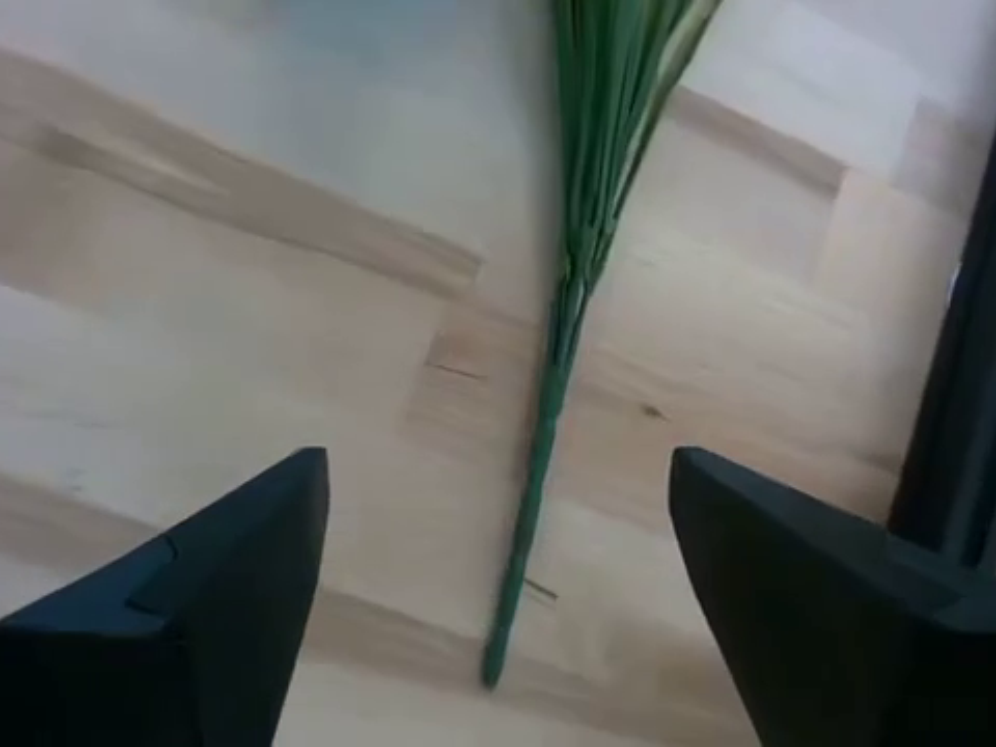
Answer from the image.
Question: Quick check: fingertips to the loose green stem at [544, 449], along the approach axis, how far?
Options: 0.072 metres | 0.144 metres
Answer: 0.072 metres

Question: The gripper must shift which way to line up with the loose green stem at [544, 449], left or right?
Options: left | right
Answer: right

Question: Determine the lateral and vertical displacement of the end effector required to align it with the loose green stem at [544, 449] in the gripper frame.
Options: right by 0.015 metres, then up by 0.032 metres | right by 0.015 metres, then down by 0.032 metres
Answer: right by 0.015 metres, then down by 0.032 metres

